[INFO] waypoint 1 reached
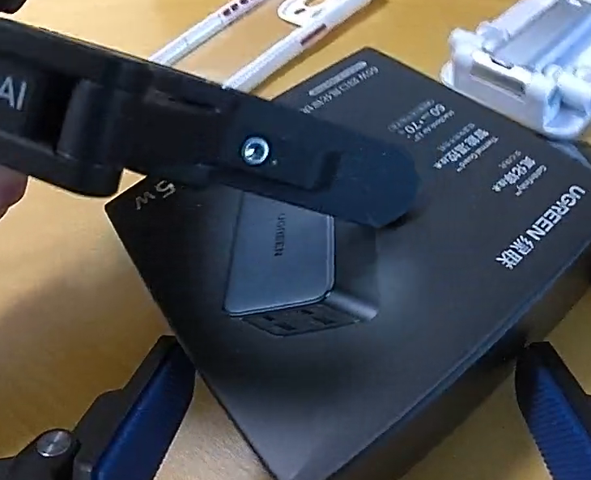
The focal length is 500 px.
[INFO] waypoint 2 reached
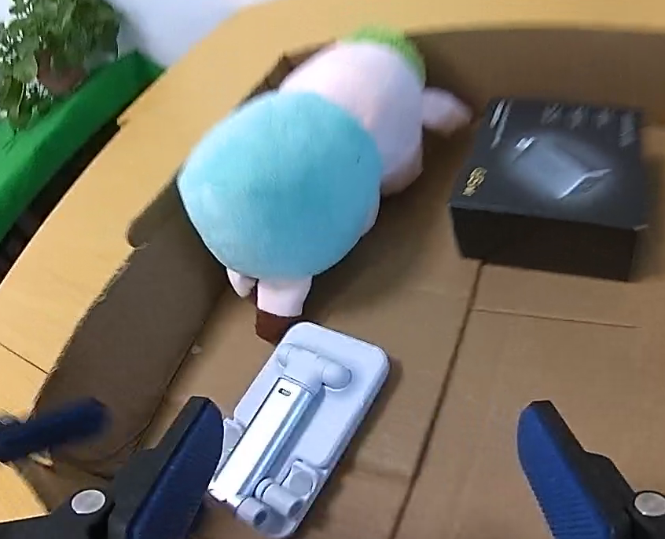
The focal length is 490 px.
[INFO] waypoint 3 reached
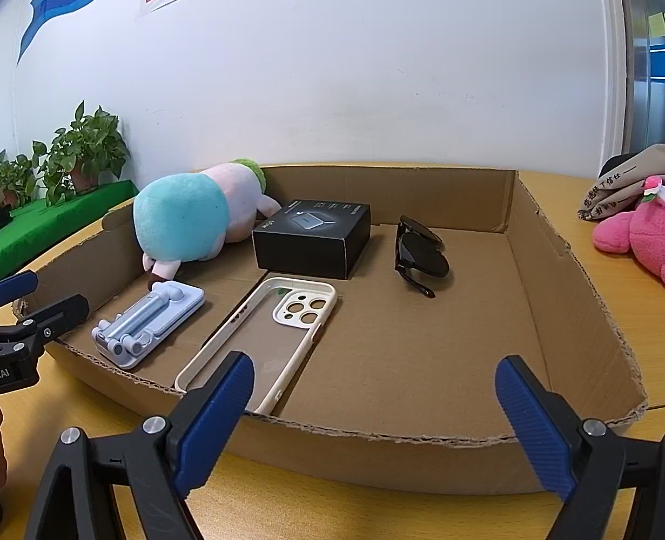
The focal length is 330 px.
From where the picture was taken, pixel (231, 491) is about 14.4 centimeters away.
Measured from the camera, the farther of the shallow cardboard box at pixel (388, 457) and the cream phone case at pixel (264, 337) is the cream phone case.
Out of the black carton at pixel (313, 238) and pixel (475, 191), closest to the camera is the black carton at pixel (313, 238).
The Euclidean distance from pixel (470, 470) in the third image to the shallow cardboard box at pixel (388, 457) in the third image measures 3.4 centimeters.
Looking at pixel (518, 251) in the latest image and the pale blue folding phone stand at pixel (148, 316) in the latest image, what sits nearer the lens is the pale blue folding phone stand at pixel (148, 316) in the latest image.
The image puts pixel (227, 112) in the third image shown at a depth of 91.4 centimeters.
